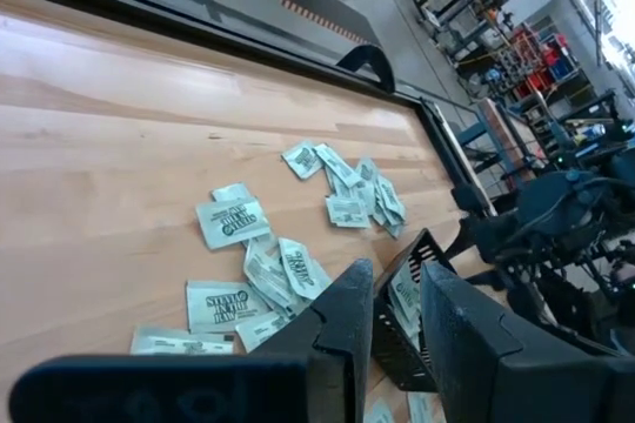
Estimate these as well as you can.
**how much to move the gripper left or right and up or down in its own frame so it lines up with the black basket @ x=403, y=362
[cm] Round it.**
2 centimetres to the right and 18 centimetres down

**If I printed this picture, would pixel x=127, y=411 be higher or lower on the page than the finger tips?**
lower

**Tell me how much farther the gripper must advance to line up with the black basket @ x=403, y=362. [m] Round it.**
0.17 metres

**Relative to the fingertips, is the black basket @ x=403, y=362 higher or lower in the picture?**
lower

